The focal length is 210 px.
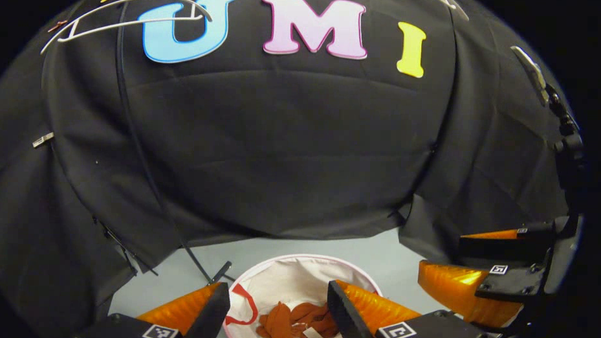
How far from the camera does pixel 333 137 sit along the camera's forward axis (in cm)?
70.9

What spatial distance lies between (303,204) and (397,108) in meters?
0.593

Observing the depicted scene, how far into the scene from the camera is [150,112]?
519 mm

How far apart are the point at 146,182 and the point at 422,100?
119.7 cm

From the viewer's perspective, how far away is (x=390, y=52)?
22.40 inches

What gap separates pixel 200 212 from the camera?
2.664 ft

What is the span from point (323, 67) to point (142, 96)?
57.8cm

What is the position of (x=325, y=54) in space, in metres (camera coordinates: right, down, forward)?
(0.085, -0.400, 0.540)

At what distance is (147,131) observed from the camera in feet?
1.798

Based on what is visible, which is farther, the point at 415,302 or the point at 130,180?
the point at 415,302

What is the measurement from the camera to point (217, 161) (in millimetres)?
681

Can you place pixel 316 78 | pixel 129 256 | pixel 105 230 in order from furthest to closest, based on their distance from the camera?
pixel 129 256 → pixel 105 230 → pixel 316 78

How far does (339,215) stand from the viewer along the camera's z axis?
971 millimetres

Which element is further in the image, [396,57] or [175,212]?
[175,212]

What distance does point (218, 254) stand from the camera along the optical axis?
105.8 centimetres

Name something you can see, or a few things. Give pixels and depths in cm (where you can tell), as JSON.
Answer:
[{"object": "round white laundry hamper", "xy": [297, 274]}, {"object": "pale grey floor", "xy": [173, 274], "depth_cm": 94.9}]

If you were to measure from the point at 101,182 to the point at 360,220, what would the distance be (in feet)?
4.222

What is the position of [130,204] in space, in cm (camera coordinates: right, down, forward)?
(-77.4, 16.4, 69.8)
